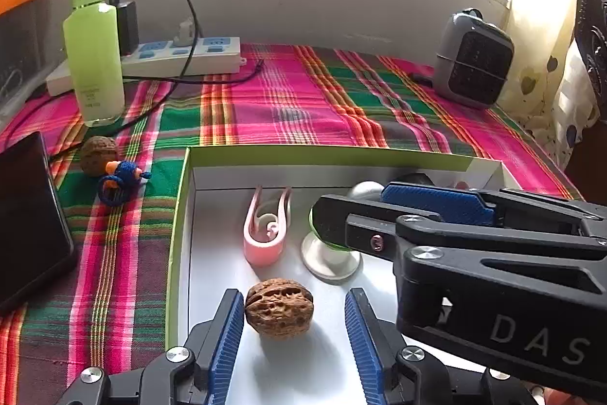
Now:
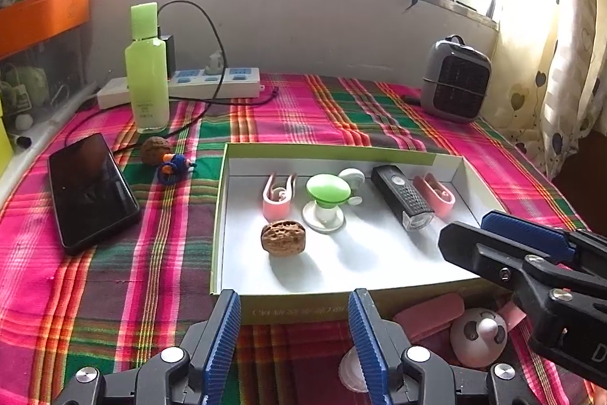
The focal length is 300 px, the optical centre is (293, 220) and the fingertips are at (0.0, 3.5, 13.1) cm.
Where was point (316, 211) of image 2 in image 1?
[321, 249]
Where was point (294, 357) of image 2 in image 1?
out of view
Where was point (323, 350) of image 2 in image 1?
out of view
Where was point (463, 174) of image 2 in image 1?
[500, 181]
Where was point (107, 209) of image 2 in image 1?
[37, 248]
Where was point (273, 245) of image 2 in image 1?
[266, 327]
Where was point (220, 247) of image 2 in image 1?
[181, 313]
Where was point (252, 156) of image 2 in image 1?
[227, 163]
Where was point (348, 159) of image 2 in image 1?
[362, 165]
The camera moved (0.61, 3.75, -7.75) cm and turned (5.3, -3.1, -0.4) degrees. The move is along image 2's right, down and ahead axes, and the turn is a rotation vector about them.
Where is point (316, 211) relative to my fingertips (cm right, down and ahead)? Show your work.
Same point in image 1: (321, 249)
Lens distortion: small
Corrected for the turn = (321, 249) rotated by (-5.3, 3.1, 0.4) degrees = (338, 278)
Shift in y = 278 - 211 = 67 px
Pixels from centre = 278 - 220 = 58 px
Depth = (focal length × move down - pixels from centre × move ahead) / shift = (300 × 3.75 - 58 × (-7.75)) / 67 = (1125 - (-449.5)) / 67 = 1574.5 / 67 = 23.5 cm
Right of the camera = (x - centre x) × depth / focal length = (316 - 293) × 23.5 / 300 = 1.8 cm
Down from the camera = (y - centre y) × depth / focal length = (211 - 220) × 23.5 / 300 = -0.7 cm
From the fingertips = (right, down, depth) - fingertips = (1.8, -0.7, 23.5) - (0.0, 3.5, 13.1) = (1.8, -4.2, 10.4) cm
If I closed now, would that point be between the fingertips? no
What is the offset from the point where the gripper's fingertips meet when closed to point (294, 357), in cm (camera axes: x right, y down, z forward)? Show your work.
Same point in image 1: out of view, so can't triangulate
Estimated depth ≈ 15.9 cm
Right of the camera ≈ 0.1 cm
Down from the camera ≈ 7.8 cm
From the fingertips = (right, down, depth) - fingertips = (0.1, 7.8, 15.9) - (0.0, 3.5, 13.1) = (0.1, 4.3, 2.8) cm
If I closed now, would that point be between the fingertips? no
